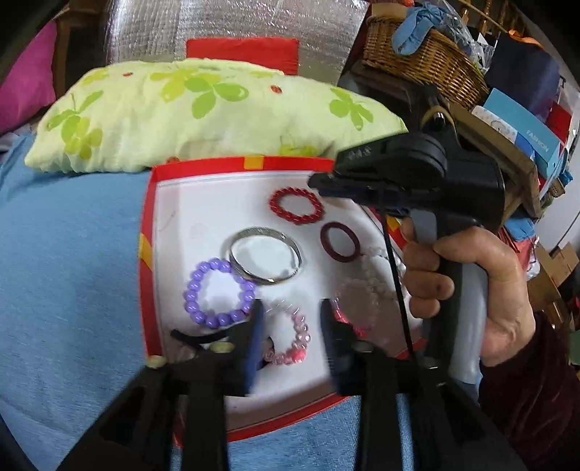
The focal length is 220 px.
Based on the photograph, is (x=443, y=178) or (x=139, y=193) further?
(x=139, y=193)

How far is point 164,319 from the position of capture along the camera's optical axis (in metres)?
0.14

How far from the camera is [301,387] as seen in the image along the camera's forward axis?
13.3 centimetres

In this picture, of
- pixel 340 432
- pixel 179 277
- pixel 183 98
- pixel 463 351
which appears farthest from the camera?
pixel 183 98

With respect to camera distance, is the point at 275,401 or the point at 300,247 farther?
the point at 300,247

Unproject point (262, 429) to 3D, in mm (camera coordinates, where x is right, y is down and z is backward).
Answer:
(-16, 104, -96)

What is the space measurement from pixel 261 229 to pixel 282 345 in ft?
0.36

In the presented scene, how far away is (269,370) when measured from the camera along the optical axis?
0.445ft

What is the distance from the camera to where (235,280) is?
6.87 inches

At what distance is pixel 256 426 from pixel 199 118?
0.32 m

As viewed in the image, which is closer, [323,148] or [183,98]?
[183,98]

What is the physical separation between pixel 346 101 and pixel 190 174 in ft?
0.91

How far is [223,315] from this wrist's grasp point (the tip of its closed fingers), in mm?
51

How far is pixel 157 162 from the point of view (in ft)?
0.77

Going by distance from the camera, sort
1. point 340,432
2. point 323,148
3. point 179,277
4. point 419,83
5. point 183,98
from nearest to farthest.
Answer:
point 340,432 → point 179,277 → point 183,98 → point 323,148 → point 419,83

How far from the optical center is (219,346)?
0.261 feet

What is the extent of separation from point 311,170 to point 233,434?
0.32 metres

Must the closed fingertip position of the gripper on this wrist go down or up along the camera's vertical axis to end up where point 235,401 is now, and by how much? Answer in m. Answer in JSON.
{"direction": "down", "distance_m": 0.064}

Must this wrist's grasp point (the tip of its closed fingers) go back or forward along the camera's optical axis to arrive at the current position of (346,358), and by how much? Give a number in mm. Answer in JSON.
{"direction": "back", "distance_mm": 58}

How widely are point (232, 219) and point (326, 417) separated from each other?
0.20m

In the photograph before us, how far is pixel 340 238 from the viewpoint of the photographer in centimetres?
23.7

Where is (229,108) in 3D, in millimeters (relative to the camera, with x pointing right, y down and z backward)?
(-78, -180, -238)

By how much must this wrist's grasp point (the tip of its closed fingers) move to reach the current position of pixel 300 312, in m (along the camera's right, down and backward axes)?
(0.009, 0.016, -0.040)

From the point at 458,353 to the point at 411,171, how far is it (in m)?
0.11

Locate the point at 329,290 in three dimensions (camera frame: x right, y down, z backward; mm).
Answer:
(35, 37, -191)

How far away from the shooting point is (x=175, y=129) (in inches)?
8.84

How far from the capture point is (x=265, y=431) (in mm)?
92
